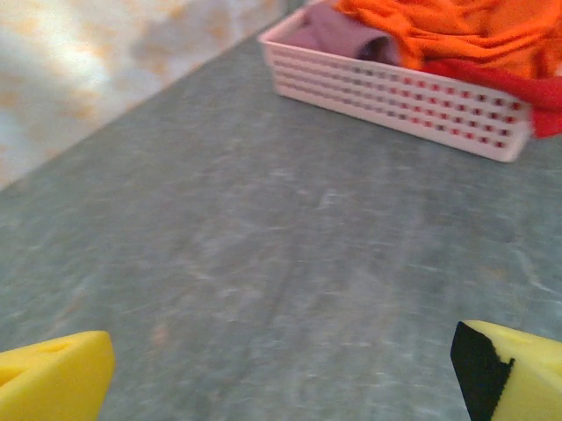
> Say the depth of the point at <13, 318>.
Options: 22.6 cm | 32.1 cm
32.1 cm
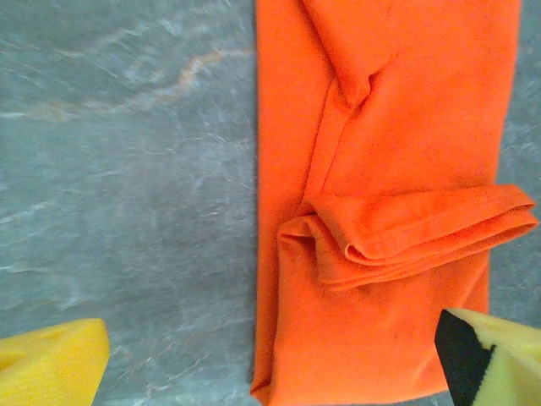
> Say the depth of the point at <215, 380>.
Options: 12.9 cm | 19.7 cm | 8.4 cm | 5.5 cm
19.7 cm
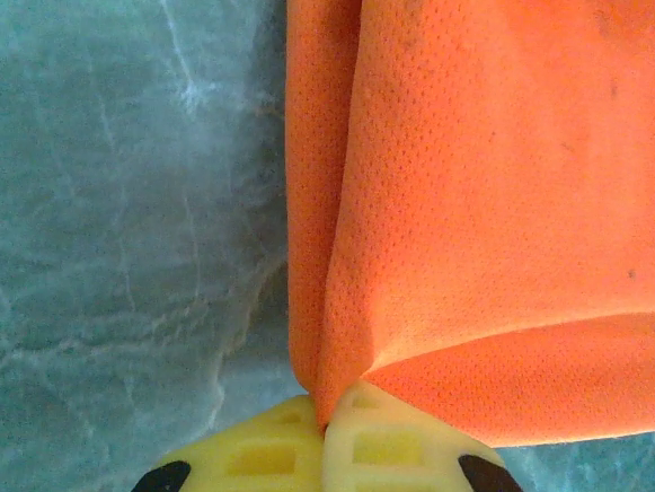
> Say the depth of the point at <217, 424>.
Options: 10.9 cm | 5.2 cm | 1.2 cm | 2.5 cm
10.9 cm
